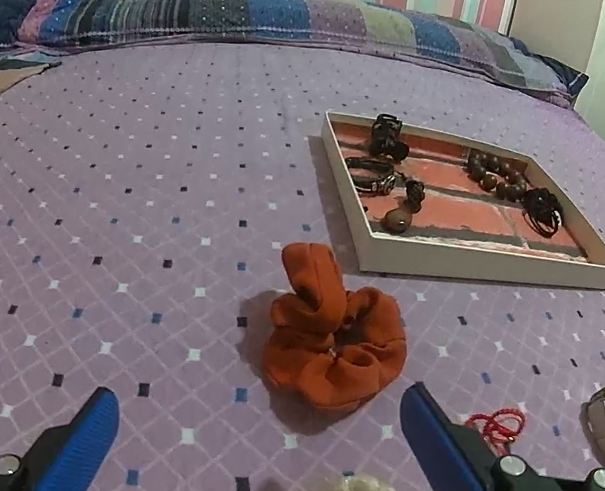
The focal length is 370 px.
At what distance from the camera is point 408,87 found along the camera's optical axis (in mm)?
753

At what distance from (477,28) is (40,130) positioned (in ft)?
5.317

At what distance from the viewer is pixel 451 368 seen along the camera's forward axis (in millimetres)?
224

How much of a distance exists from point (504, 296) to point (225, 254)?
0.777 ft

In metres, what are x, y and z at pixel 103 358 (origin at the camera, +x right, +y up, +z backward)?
(-0.115, -0.065, -0.187)

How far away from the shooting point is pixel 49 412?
0.501 feet

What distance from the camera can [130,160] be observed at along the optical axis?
1.202ft

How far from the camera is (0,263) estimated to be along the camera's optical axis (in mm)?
225

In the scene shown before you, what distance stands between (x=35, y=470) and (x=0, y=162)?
45.2cm

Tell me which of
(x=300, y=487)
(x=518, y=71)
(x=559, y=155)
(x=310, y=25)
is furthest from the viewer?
(x=518, y=71)

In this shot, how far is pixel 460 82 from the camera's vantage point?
93.6 centimetres

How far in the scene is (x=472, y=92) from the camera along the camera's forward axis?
34.60 inches

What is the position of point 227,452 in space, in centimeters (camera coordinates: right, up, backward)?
(-3.5, -10.2, -16.2)

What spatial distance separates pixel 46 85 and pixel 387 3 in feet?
4.837

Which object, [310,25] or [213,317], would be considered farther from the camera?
[310,25]

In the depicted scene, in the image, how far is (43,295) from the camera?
0.212 m

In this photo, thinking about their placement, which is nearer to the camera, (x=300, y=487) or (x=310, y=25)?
(x=300, y=487)

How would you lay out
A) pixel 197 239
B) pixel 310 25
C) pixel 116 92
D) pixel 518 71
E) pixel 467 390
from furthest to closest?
pixel 518 71 → pixel 310 25 → pixel 116 92 → pixel 197 239 → pixel 467 390

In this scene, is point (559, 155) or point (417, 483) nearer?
point (417, 483)

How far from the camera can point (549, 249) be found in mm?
363

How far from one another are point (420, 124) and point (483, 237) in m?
0.276

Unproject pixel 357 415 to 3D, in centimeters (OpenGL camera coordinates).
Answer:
(3.3, -9.3, -19.0)

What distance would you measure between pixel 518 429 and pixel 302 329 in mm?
157
